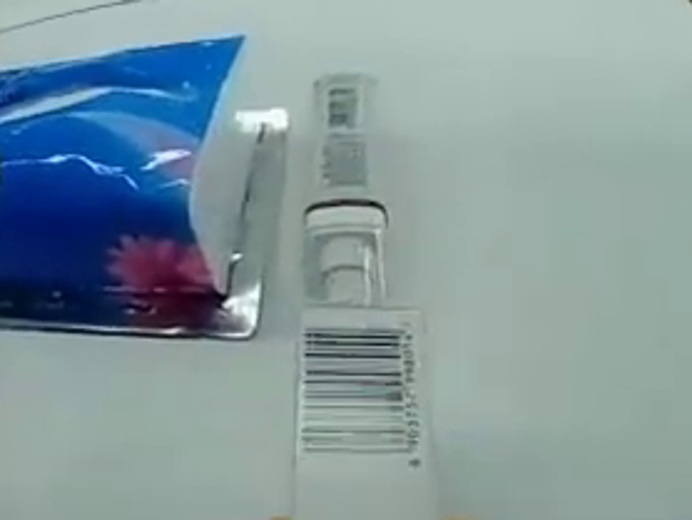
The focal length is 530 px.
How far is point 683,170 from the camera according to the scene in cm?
23.2

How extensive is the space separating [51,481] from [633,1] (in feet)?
1.628

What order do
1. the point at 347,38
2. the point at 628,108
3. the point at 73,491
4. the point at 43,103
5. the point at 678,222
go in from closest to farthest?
1. the point at 73,491
2. the point at 43,103
3. the point at 678,222
4. the point at 628,108
5. the point at 347,38

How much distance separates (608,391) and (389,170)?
129 millimetres

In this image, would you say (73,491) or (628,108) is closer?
(73,491)

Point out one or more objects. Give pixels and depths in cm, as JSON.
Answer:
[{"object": "white table", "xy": [561, 257], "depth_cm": 19.9}, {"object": "white tube", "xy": [344, 182], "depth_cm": 18.2}, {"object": "barcode", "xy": [359, 389], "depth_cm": 9.5}, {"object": "blue tissue pack", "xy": [83, 195], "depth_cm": 15.1}]

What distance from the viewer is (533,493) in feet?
0.477

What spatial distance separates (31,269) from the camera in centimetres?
16.9

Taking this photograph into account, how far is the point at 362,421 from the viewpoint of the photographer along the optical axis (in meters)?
0.093

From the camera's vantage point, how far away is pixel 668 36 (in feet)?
1.057

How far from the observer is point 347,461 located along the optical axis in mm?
91

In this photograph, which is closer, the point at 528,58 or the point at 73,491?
the point at 73,491

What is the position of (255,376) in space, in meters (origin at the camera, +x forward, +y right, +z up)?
(0.172, -0.031, -0.039)

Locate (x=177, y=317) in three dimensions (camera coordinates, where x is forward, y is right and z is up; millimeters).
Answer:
(182, -60, -20)

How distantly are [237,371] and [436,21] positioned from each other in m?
0.254

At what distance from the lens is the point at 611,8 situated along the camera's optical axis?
1.120 ft

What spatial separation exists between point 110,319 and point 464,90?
204 mm

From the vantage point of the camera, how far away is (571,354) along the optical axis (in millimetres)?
173
